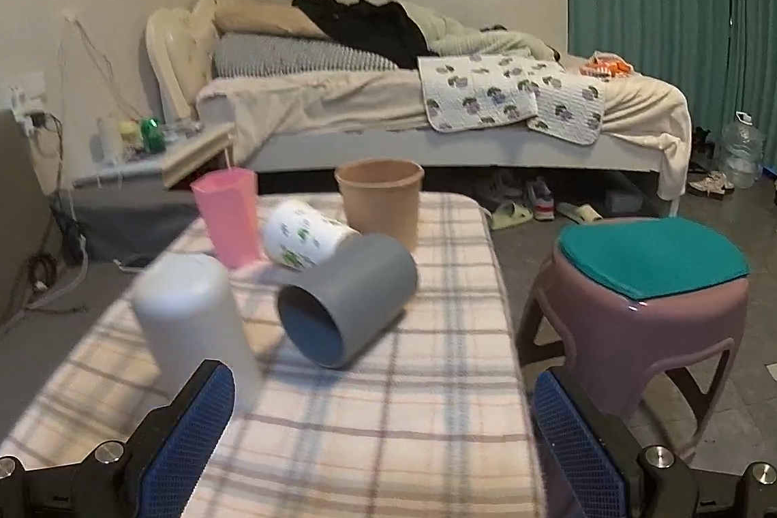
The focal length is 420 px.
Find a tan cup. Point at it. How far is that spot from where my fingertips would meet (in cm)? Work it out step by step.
Where the fingertips would meet: at (388, 367), depth ≈ 12.9 cm
Tan cup: at (379, 191), depth ≈ 39.7 cm
Forward = object depth - fingertip depth = 39.7 - 12.9 = 26.8 cm
Right of the fingertips ≈ -0.6 cm
Down from the fingertips ≈ -9.3 cm
Total distance = √(forward² + right² + down²) = √(26.8² + (-0.6)² + (-9.3)²) = 28.4 cm
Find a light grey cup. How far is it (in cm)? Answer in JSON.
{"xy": [345, 299], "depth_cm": 28.2}
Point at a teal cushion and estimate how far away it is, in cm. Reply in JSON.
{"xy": [645, 259], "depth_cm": 48.5}
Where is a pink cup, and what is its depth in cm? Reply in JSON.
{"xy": [224, 195], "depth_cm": 39.8}
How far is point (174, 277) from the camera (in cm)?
23.2
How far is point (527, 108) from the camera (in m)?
1.332
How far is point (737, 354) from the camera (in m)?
0.861
